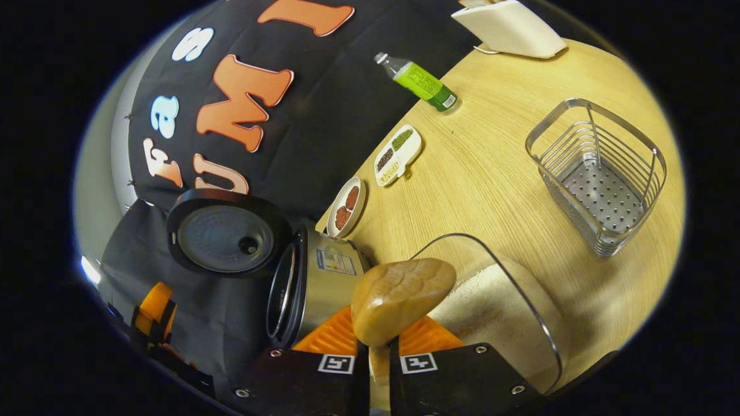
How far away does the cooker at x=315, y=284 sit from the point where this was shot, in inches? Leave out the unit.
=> 9
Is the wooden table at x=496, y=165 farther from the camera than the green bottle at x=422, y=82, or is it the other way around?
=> green bottle
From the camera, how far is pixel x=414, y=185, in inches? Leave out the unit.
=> 15
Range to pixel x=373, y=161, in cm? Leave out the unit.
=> 62
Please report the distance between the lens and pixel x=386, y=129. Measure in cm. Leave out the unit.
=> 61
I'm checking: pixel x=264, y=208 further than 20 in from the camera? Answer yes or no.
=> no
